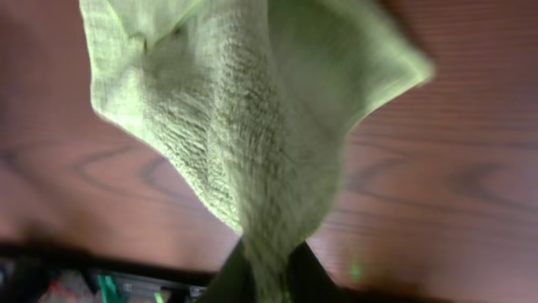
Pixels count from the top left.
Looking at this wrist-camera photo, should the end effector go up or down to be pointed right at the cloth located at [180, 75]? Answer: up
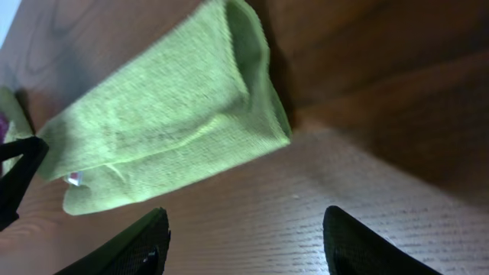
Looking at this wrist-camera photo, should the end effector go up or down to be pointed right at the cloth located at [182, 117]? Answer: up
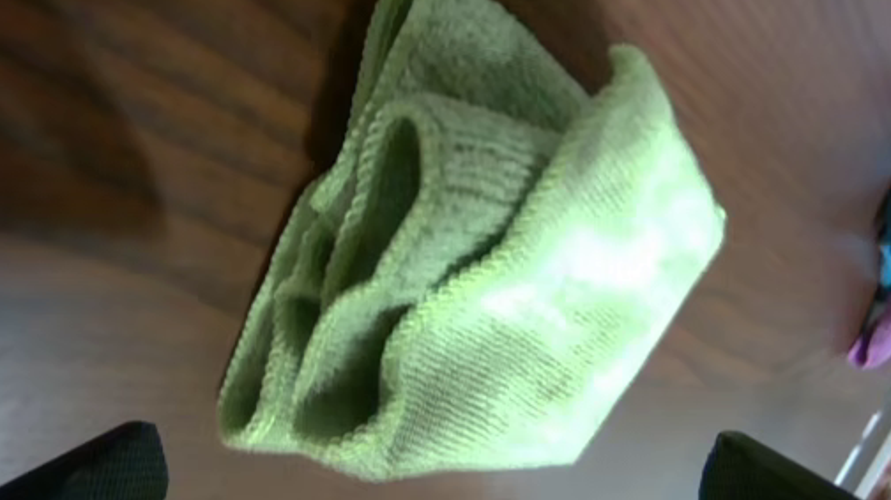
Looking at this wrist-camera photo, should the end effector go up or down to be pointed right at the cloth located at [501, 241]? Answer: up
